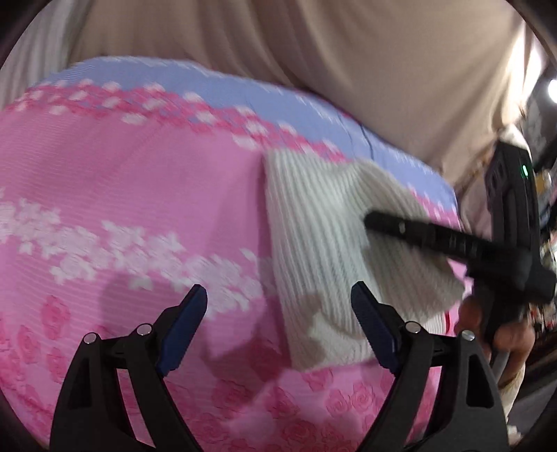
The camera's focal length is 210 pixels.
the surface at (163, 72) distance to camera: 33 centimetres.
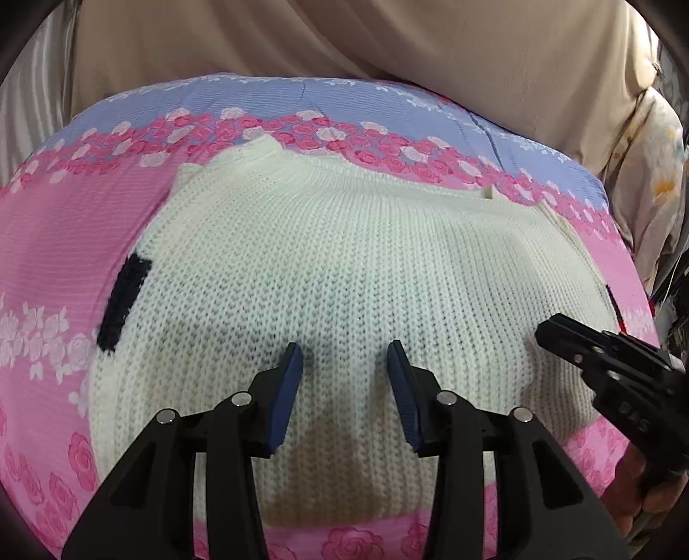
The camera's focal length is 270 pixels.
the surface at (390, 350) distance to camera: 11 centimetres.
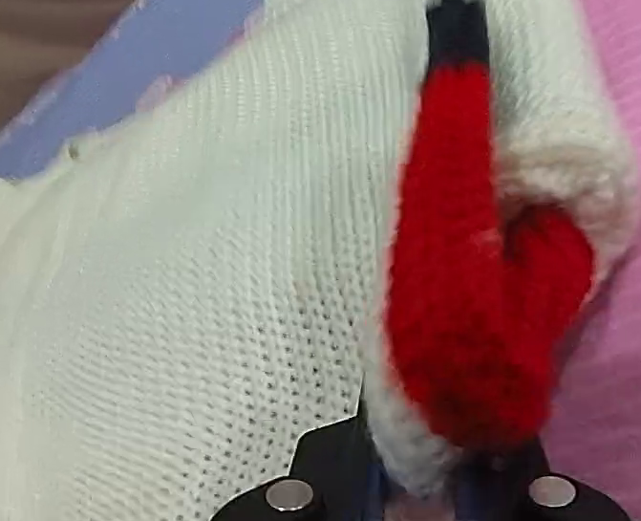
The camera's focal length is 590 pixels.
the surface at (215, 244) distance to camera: 20 centimetres.
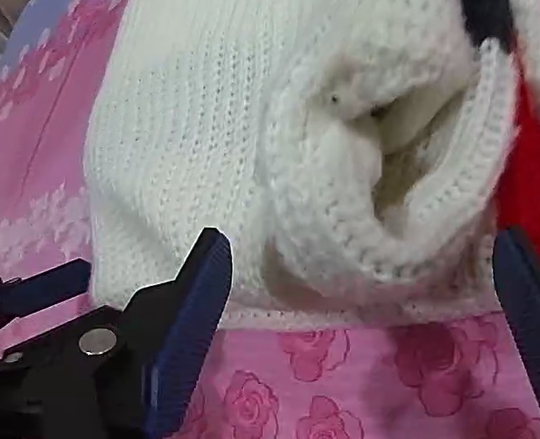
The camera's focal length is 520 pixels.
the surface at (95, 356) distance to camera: 8 centimetres.
